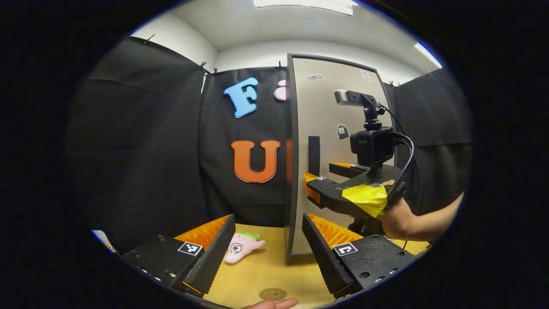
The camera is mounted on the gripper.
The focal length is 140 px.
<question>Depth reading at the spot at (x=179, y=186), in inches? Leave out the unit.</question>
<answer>26.1</answer>
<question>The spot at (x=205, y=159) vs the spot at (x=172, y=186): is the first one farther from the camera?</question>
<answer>yep</answer>
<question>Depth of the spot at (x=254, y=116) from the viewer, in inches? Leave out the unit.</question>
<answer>33.1</answer>
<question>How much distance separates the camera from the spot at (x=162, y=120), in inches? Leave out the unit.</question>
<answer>21.6</answer>
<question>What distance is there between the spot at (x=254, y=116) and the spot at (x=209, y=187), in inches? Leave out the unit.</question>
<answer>24.1</answer>
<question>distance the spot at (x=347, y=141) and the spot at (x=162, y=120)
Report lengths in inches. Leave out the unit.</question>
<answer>34.2</answer>
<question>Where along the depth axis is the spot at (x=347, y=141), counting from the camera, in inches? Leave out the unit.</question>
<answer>14.0</answer>
